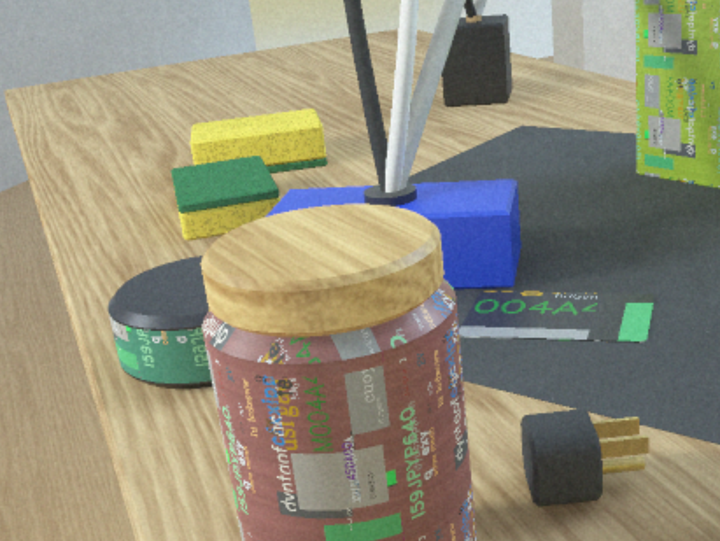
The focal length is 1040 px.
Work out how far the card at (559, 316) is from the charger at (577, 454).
16.0 centimetres.
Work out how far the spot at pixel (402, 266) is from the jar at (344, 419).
4.1 centimetres.
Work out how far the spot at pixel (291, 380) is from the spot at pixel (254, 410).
1.6 centimetres.
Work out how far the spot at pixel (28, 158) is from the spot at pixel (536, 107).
44.6 centimetres.
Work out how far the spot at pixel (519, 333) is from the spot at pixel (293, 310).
23.8 centimetres.
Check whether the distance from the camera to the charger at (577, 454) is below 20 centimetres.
Nope.
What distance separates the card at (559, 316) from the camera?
48.6 centimetres.
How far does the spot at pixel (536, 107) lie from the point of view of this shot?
90.6 centimetres.
